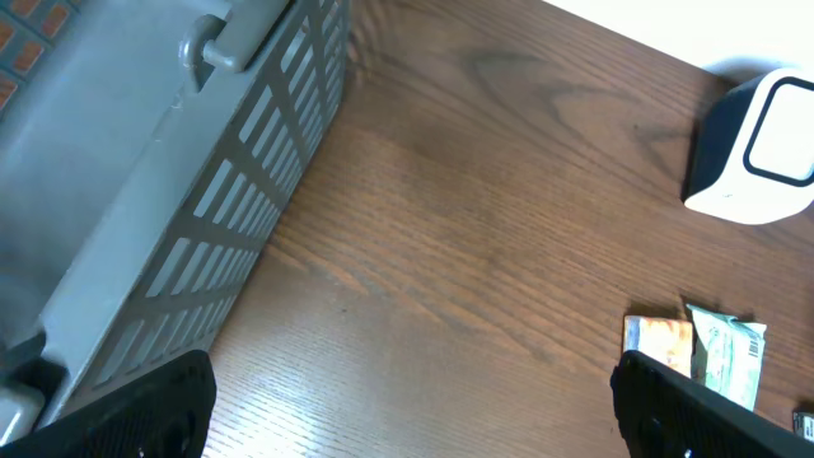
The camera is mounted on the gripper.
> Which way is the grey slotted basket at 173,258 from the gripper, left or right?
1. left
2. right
1
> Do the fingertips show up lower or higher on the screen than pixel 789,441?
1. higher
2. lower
1
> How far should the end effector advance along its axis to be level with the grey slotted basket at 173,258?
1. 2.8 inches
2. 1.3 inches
1
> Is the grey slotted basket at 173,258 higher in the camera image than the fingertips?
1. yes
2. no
1
